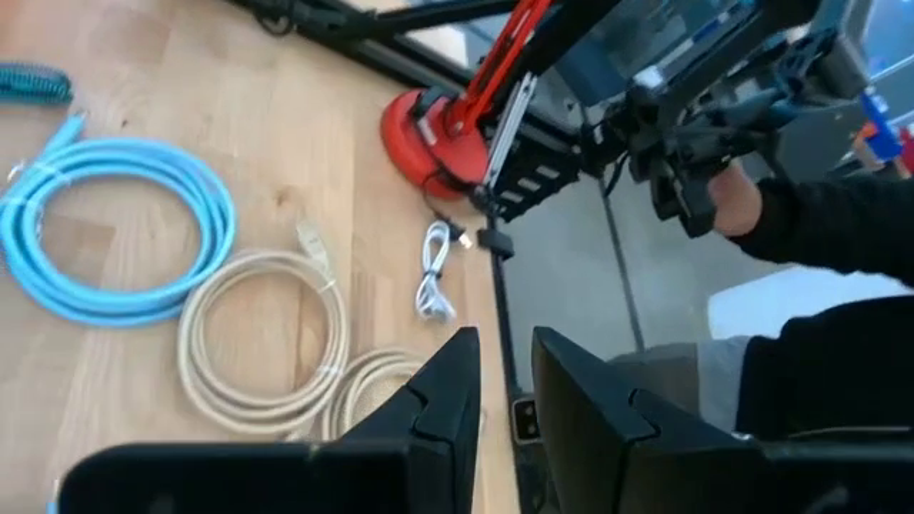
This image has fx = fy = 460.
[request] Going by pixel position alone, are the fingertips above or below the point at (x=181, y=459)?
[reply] Above
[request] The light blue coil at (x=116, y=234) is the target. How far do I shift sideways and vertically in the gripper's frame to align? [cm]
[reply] Left by 26.3cm, then down by 4.0cm
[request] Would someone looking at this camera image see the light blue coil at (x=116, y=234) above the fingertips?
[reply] Yes
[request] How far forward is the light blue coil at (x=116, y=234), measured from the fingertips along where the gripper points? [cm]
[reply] 22.5cm
